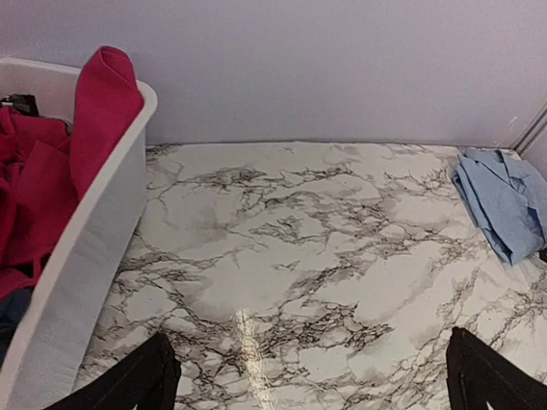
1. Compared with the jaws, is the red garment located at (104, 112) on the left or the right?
left
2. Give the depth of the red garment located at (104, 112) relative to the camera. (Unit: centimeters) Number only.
24.4
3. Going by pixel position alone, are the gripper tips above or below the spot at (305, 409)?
above
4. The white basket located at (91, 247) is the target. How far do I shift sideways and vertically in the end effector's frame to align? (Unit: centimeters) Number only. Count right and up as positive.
[-17.5, -4.9]
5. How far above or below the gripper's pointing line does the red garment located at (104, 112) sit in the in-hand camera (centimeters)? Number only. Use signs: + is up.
+4.4
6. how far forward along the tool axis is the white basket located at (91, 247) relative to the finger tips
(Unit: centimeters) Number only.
11.5
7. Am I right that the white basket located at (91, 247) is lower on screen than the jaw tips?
no
